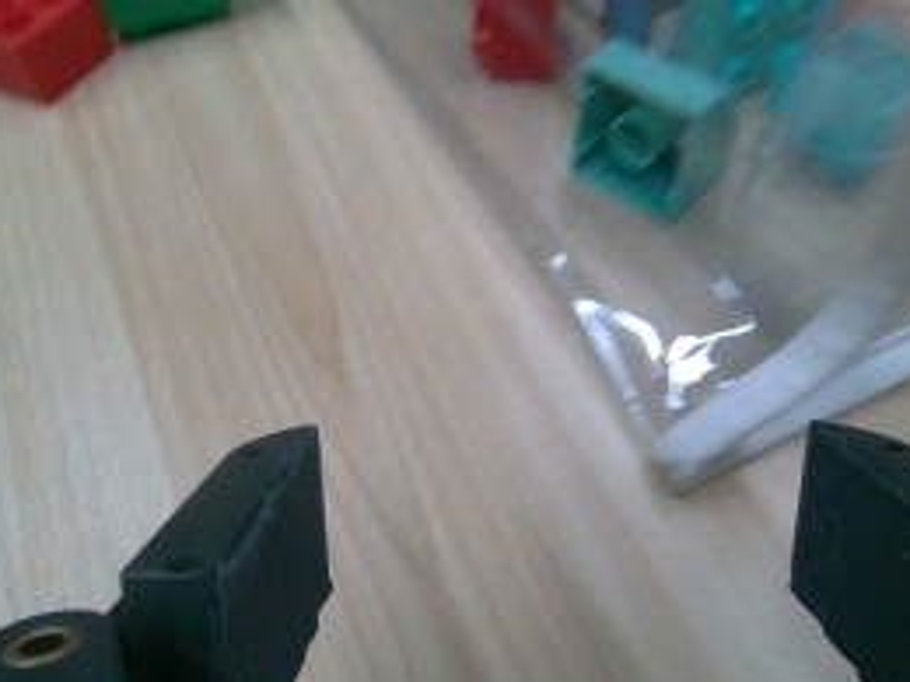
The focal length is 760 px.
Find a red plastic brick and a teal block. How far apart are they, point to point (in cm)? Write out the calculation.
Red plastic brick: at (19, 43), depth ≈ 19.7 cm
Teal block: at (652, 131), depth ≈ 17.7 cm
Difference in the image plane ≈ 16.4 cm
Depth difference = 19.7 − 17.7 = 2.0 cm
Total distance = √(difference in the image plane² + depth difference²) = √(16.4² + 2.0²) = 16.5 cm
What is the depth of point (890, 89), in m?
0.19
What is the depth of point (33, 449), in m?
0.15
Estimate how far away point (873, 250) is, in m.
0.11
